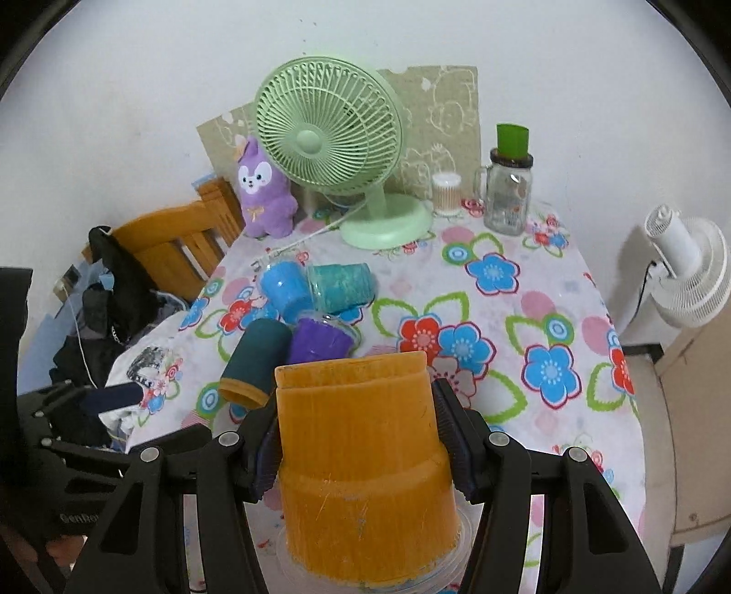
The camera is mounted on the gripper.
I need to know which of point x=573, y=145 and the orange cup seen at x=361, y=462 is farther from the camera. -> point x=573, y=145
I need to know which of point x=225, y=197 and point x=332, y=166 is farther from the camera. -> point x=225, y=197
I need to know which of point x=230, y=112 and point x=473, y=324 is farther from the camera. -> point x=230, y=112
